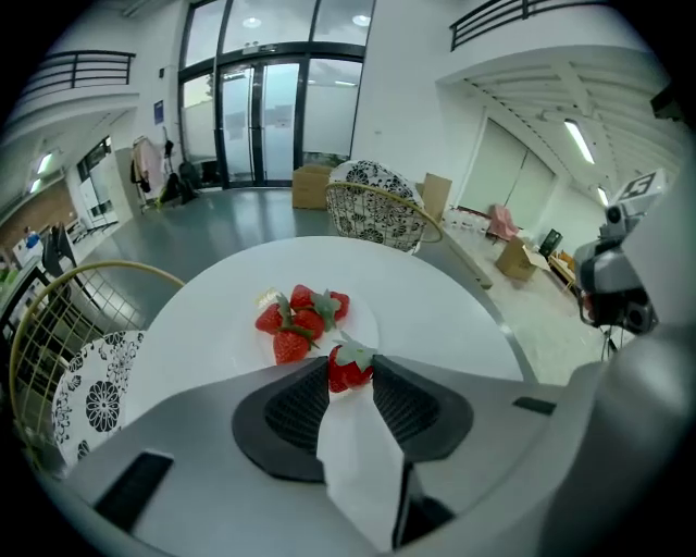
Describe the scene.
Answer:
A gripper is holding a strawberry over a round white table, with more strawberries grouped nearby. Patterned chairs stand around the table in a spacious room with tall glass doors. Cardboard boxes and part of a robot can be seen on the right.
Estimate how far from the lens the spot at column 364, row 319 is. Round it.
Answer:
0.2 metres.
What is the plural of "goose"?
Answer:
The plural of "goose" is "geese".
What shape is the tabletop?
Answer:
The tabletop is round.
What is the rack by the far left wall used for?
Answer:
It is used for hanging up clothes such as coats and jackets.
